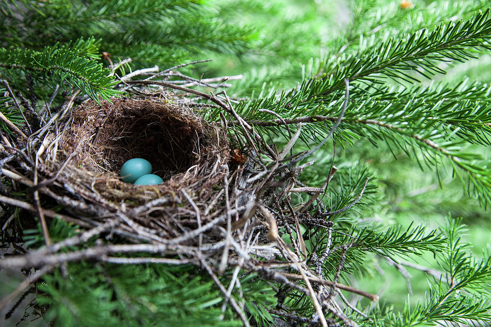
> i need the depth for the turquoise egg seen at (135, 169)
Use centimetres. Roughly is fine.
24 centimetres.
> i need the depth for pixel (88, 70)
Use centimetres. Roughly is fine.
18 centimetres.
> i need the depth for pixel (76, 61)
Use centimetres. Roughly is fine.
18 centimetres.
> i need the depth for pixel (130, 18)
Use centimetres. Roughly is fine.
24 centimetres.
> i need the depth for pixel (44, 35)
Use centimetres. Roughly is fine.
24 centimetres.
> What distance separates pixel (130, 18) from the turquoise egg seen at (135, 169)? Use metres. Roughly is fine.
0.10 metres.
